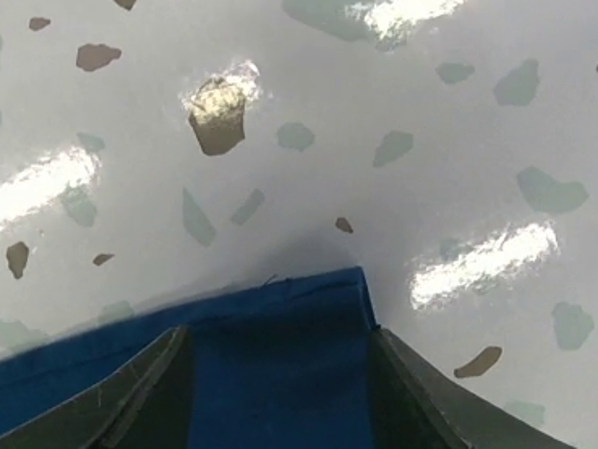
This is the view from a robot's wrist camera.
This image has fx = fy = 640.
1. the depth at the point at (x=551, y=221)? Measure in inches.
Its depth is about 7 in.
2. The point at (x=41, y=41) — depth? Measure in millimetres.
158 mm from the camera.
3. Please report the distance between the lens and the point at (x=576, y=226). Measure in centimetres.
I'd estimate 17 cm.
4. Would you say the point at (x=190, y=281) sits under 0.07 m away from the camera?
No
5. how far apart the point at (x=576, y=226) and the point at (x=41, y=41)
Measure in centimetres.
approx 14 cm
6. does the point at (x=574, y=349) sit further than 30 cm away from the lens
No
